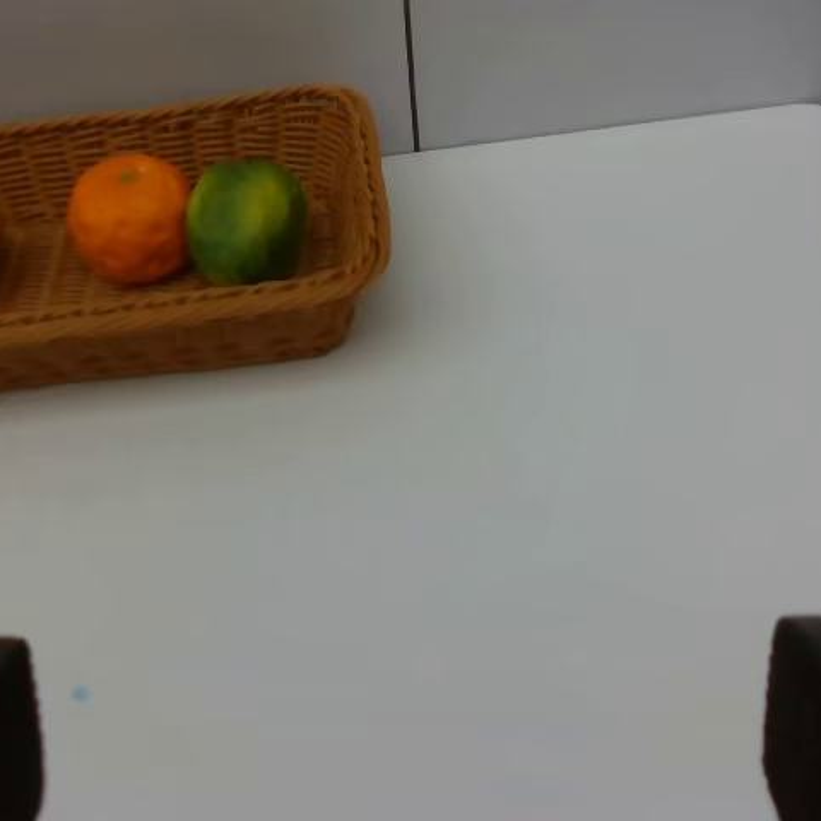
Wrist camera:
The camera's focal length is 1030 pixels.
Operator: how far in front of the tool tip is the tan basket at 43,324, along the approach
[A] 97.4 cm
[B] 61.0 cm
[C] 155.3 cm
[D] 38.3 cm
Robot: D
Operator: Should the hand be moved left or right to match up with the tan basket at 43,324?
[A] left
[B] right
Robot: A
